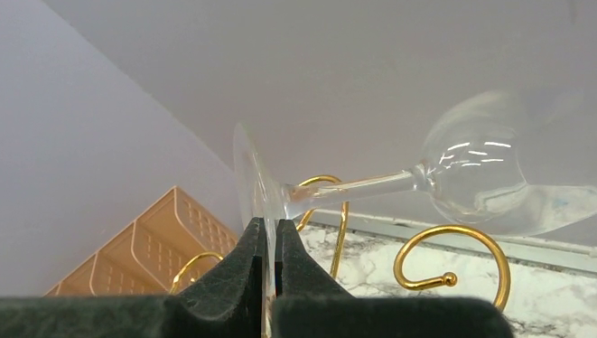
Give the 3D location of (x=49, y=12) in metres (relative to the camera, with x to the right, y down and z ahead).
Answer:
(-0.399, -0.251, 0.617)

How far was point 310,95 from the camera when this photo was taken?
1.570ft

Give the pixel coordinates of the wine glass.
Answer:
[528, 171]

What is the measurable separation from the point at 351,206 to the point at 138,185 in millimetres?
392

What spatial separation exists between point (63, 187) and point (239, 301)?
2.206ft

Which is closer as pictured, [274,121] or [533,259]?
[533,259]

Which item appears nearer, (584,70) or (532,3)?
(532,3)

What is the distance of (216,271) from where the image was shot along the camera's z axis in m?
0.09

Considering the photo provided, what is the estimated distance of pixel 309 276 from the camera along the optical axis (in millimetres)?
89

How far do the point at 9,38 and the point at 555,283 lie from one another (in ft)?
2.68

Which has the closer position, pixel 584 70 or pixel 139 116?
pixel 584 70

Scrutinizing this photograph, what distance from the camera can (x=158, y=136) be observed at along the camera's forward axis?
2.430 feet

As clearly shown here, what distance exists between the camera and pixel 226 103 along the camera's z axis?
60.4cm

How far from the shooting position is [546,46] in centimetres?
28.7

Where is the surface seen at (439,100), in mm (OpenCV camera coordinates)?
(137, -66, 384)

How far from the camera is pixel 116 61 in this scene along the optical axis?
2.199 ft

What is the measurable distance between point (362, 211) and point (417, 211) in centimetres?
11.6

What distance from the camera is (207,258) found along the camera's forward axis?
0.61 metres
